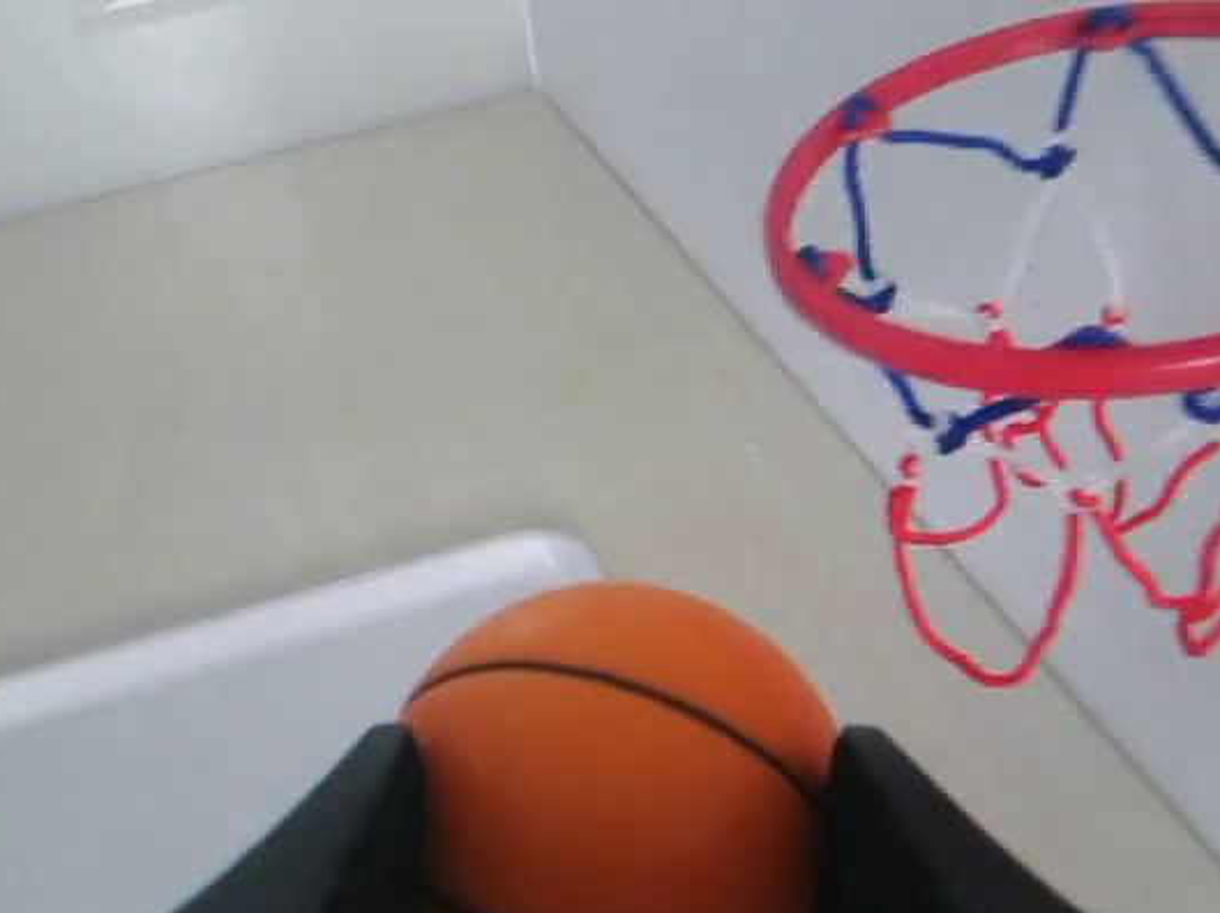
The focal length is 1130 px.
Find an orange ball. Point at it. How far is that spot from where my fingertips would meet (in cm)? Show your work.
Where the fingertips would meet: at (625, 808), depth ≈ 12.0 cm
Orange ball: at (626, 748), depth ≈ 11.3 cm
Forward = object depth − fingertip depth = 11.3 − 12.0 = -0.7 cm
Right of the fingertips ≈ 0.0 cm
Down from the fingertips ≈ -0.8 cm
Total distance = √(forward² + right² + down²) = √((-0.7)² + 0.0² + (-0.8)²) = 1.1 cm
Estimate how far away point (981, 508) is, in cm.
42.1
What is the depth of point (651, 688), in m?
0.12
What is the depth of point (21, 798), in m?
0.39
